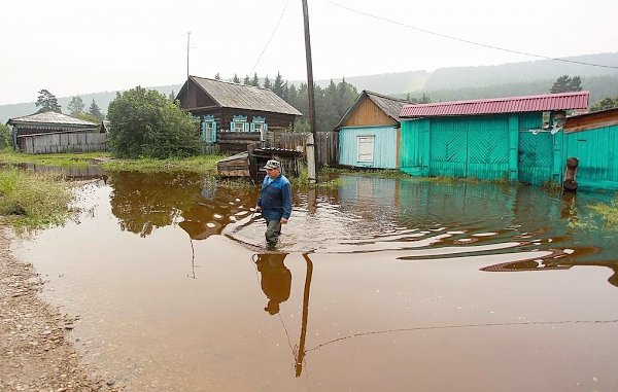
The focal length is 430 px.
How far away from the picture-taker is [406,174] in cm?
1988

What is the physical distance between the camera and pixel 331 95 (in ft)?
233

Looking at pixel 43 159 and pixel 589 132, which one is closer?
pixel 589 132

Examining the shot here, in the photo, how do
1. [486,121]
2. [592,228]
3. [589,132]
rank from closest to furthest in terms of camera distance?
[592,228], [589,132], [486,121]

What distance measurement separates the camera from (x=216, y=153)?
91.6 feet

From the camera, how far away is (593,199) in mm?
12219

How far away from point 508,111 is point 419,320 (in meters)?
14.3

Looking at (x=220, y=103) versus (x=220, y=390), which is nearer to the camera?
(x=220, y=390)

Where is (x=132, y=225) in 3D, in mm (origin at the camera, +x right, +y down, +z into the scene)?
(-3740, 632, 9078)

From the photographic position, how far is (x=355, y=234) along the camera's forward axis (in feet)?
26.6

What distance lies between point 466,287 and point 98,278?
4.78 metres

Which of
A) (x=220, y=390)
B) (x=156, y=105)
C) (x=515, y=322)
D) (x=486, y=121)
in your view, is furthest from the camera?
(x=156, y=105)

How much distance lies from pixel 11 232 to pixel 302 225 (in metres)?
5.51

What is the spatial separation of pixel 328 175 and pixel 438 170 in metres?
4.90

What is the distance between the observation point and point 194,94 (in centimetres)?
3069

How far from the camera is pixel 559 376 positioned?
11.1 ft

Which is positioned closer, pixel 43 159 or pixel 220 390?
pixel 220 390

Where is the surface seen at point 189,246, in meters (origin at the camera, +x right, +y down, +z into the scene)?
(-2.08, 0.87, 7.43)

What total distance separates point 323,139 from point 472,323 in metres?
18.9

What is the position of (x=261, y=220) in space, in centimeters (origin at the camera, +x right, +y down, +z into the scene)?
(-107, 55, 955)

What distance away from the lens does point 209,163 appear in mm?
24156

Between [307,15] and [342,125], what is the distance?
8.01 m

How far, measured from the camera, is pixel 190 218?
996 cm
